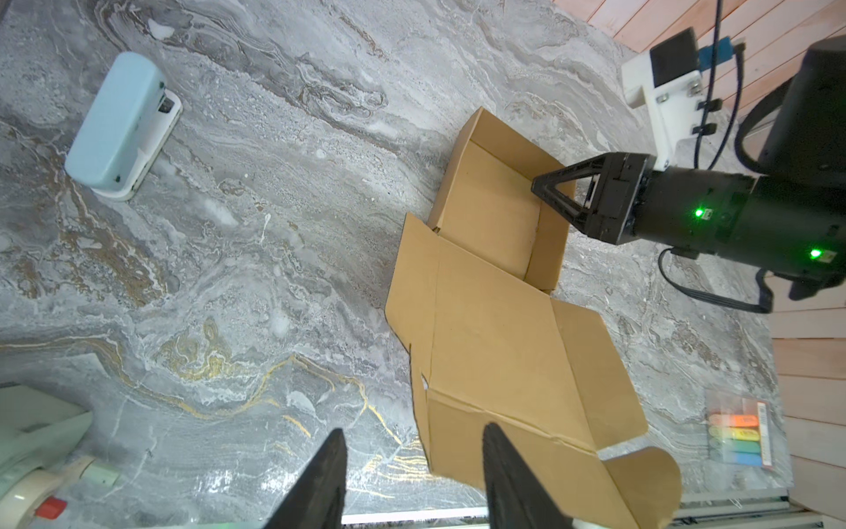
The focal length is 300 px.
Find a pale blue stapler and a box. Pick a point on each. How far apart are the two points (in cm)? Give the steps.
Pale blue stapler: pixel (133, 113), depth: about 22.9 cm
Box: pixel (515, 360), depth: about 23.8 cm
Offset in the image plane: about 34.9 cm
Depth offset = 23.8 - 22.9 = 0.9 cm
Total distance = sqrt(offset in the image plane^2 + depth offset^2) = sqrt(34.9^2 + 0.9^2) = 34.9 cm
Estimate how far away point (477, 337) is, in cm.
23.2
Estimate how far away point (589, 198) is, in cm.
26.4
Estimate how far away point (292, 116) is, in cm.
31.4
